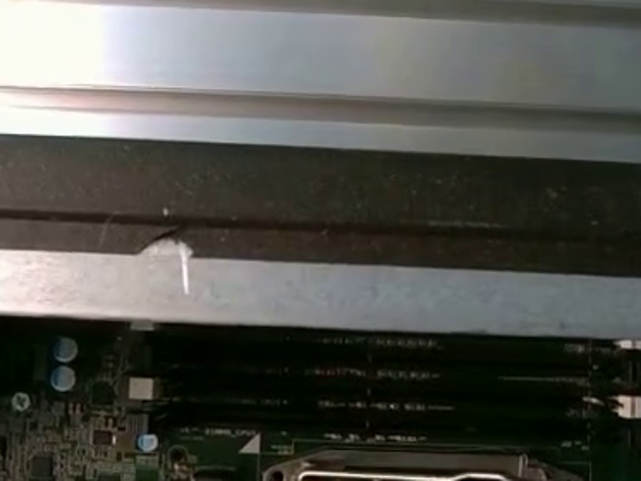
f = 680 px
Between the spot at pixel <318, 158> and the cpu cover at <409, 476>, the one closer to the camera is the spot at pixel <318, 158>.
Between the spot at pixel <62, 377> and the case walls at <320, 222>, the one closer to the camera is the case walls at <320, 222>.
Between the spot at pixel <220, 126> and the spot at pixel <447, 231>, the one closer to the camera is the spot at pixel <447, 231>.
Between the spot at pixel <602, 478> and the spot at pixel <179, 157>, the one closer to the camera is the spot at pixel <179, 157>.
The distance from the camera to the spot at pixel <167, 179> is 2.7 in.
